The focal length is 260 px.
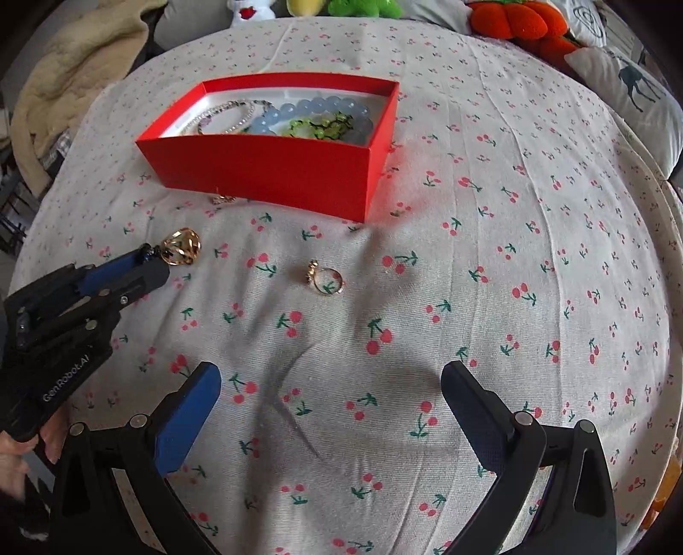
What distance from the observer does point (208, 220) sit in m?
0.163

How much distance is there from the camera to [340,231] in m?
0.153

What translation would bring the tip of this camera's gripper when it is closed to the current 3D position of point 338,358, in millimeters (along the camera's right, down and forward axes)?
(1, -3, -7)

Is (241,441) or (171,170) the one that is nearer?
(241,441)

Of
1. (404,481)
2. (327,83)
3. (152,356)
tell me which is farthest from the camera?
(327,83)

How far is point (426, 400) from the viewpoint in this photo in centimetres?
10.9

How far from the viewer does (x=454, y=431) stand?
0.099 metres

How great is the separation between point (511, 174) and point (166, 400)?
0.262 m

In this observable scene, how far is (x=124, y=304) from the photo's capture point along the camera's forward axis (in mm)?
116

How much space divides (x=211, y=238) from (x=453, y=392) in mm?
164

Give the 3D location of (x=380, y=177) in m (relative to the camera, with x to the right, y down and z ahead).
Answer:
(0.033, -0.077, 0.170)

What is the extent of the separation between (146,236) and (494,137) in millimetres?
315

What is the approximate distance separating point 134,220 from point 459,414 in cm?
25.6

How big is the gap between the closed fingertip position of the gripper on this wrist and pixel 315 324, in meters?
0.021

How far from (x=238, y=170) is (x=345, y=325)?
0.114m

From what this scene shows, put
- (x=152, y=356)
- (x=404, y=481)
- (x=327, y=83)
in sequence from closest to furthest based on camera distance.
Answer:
(x=404, y=481) < (x=152, y=356) < (x=327, y=83)

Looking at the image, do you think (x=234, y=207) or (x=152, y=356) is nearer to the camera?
(x=152, y=356)

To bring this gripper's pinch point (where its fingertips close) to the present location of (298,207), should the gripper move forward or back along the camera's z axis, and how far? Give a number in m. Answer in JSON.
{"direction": "forward", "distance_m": 0.033}

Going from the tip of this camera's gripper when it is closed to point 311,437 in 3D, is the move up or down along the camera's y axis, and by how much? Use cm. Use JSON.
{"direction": "down", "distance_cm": 3.0}

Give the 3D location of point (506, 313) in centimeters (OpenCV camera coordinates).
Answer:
(9.8, 1.4, 12.5)

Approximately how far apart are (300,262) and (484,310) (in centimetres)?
10.7

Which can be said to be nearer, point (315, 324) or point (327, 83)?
point (315, 324)

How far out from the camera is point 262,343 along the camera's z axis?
12.9 centimetres

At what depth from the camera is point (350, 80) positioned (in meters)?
0.148

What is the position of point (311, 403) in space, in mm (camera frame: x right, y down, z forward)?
(-10, 53, 111)

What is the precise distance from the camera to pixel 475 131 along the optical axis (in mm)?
186

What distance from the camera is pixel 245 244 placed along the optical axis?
0.507 ft
